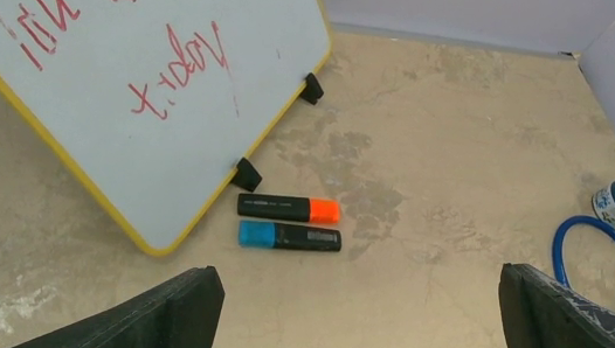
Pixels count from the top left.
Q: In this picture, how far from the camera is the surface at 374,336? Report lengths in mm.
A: 498
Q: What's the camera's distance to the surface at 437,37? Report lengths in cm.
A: 80.0
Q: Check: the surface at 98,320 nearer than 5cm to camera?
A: no
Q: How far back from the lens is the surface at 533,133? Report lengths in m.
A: 0.744
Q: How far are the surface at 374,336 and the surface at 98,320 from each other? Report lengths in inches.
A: 16.9
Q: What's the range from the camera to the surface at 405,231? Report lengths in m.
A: 0.575
